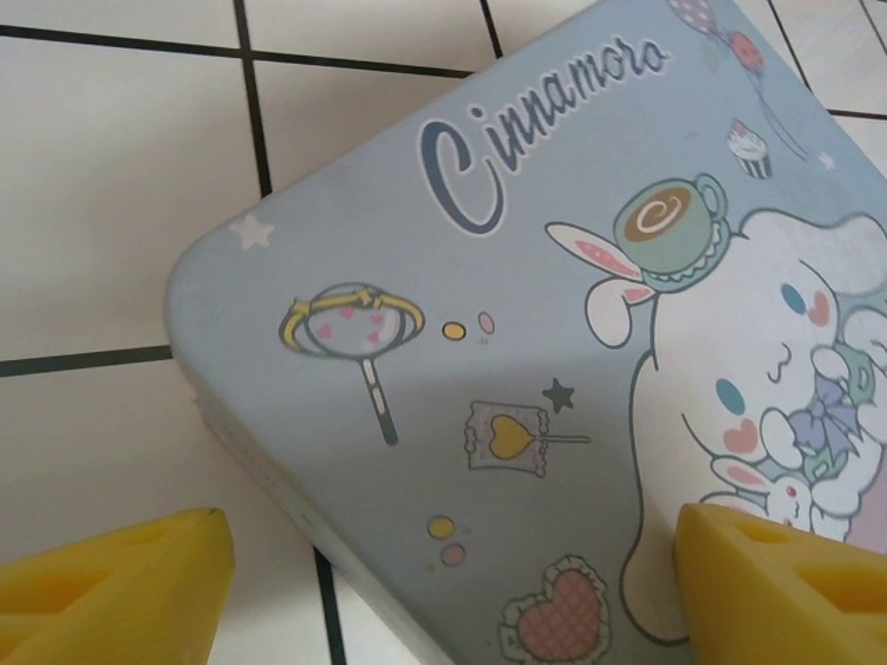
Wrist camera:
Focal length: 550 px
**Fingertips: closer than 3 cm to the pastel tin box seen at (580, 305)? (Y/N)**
N.

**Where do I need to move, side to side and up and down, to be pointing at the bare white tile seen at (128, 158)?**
Move 9.1 cm left and 4.9 cm up.

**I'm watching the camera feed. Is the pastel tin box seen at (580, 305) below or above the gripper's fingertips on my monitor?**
In the photo, the pastel tin box seen at (580, 305) is above the gripper's fingertips.

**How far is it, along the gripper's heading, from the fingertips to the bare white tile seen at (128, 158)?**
That'd be 9.1 cm.

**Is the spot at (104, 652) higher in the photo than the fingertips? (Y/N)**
N.

